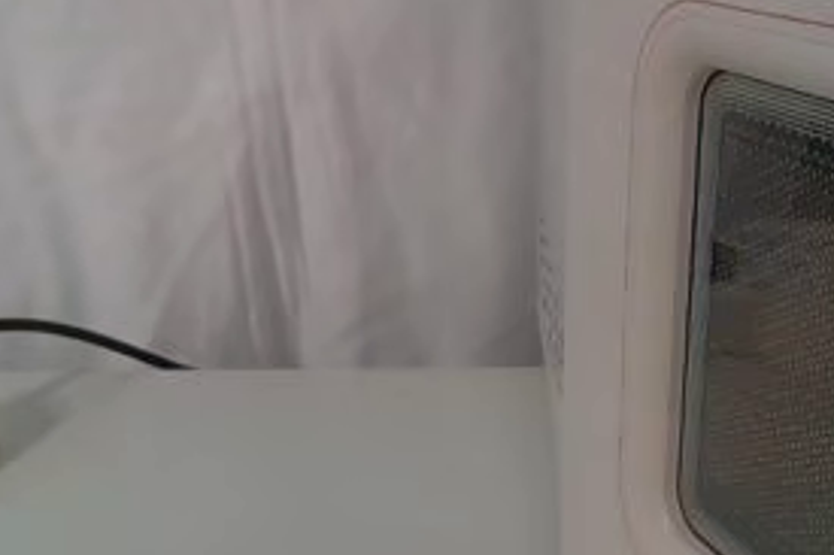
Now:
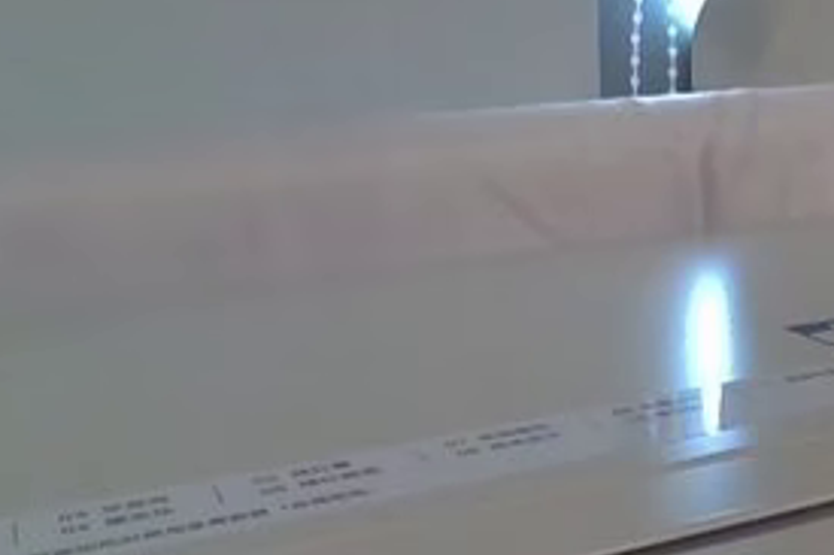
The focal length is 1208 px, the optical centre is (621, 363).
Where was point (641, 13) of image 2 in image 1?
out of view
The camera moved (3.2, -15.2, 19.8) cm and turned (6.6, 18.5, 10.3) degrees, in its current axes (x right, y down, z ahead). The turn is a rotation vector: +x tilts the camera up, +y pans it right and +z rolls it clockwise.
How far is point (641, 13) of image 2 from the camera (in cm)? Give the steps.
Match in image 1: out of view, so can't triangulate
Estimated depth ~ 76.5 cm
